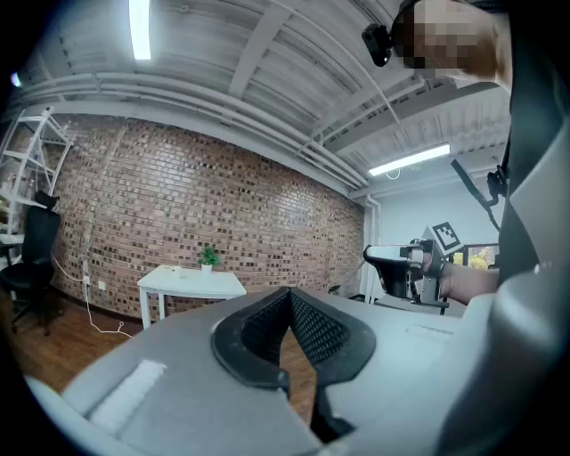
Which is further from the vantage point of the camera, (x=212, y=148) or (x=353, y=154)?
(x=353, y=154)

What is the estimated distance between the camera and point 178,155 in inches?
46.93

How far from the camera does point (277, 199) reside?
1.870m

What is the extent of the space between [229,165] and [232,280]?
53.18 inches

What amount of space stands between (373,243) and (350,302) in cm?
323.6

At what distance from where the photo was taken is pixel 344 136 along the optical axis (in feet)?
6.002

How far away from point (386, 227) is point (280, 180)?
242.8cm

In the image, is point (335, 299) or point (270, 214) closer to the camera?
point (335, 299)

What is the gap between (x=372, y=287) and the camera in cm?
257.5

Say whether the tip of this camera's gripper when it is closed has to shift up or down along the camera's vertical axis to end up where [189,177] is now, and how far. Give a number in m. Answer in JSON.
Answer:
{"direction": "up", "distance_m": 0.589}

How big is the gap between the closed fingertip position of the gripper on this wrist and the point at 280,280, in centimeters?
183.8

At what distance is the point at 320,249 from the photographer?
2.251 meters

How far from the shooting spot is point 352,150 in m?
1.879

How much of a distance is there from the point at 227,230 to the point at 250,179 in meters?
0.720

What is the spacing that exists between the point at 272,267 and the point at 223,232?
0.768 m

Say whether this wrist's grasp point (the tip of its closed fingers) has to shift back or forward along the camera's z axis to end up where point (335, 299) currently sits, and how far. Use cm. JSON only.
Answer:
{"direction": "back", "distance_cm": 2.2}

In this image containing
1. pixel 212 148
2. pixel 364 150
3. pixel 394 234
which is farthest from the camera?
pixel 394 234

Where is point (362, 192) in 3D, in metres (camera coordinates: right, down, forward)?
(1.646, -0.704, 2.631)

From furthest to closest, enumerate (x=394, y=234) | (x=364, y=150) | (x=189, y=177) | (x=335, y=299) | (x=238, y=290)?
(x=394, y=234)
(x=364, y=150)
(x=189, y=177)
(x=238, y=290)
(x=335, y=299)

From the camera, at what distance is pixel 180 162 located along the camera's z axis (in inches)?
47.55

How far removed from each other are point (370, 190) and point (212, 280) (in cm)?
307.3

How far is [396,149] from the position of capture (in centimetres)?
179.0

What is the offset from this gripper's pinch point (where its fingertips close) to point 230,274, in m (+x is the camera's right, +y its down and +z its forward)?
(-0.633, 0.496, 1.264)

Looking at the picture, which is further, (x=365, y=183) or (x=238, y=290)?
(x=365, y=183)

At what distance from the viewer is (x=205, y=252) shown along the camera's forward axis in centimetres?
123.2

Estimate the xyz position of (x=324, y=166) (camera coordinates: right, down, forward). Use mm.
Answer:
(657, -1013, 2171)

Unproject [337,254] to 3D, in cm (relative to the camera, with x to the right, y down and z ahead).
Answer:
(100.9, 57.1, 251.3)
